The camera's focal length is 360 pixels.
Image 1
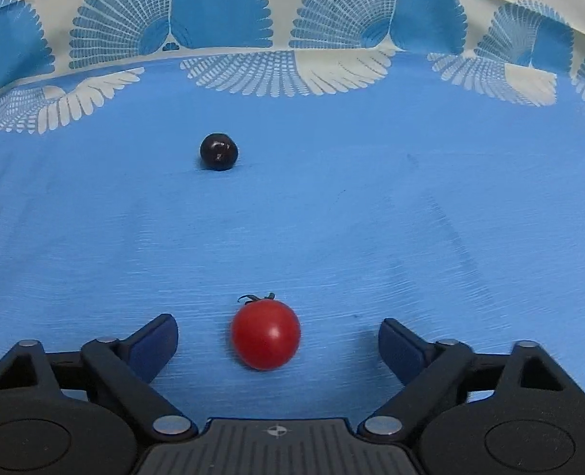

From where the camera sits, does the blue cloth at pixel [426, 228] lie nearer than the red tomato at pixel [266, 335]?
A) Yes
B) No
B
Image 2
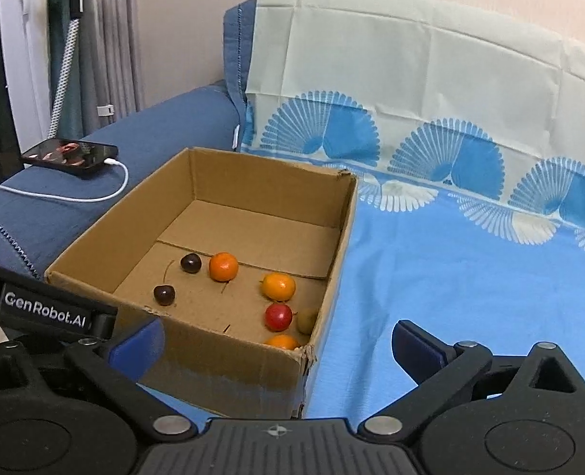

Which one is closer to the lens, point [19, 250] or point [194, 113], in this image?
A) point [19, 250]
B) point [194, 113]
A
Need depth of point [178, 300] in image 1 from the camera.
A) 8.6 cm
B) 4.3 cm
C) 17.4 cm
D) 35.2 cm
C
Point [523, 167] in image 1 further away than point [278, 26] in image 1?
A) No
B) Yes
A
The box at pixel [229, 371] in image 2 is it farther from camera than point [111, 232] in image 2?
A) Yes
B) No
B
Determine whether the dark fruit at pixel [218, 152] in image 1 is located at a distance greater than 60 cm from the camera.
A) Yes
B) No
B
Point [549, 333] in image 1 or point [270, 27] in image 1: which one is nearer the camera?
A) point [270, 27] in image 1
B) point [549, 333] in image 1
B
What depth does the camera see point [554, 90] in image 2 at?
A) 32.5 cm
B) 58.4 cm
B
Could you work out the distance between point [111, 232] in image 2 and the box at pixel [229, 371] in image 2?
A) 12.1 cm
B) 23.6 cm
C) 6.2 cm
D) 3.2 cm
B
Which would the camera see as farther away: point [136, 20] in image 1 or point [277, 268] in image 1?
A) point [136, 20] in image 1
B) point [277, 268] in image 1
A
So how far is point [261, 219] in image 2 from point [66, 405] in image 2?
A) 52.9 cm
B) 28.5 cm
A
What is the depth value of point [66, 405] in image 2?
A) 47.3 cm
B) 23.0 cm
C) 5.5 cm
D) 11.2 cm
C
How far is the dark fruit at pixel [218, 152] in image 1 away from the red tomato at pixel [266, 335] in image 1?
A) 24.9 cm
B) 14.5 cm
B
